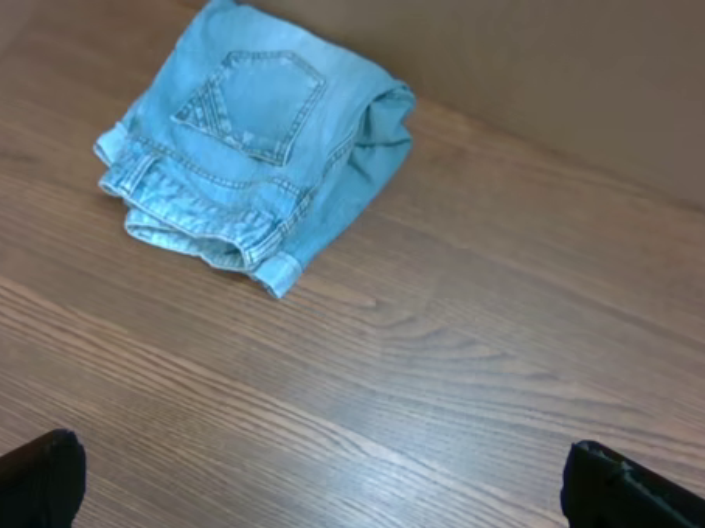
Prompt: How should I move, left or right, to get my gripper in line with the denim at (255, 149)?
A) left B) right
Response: A)

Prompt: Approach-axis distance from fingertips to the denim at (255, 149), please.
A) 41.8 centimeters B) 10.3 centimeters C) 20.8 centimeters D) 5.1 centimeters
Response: A)

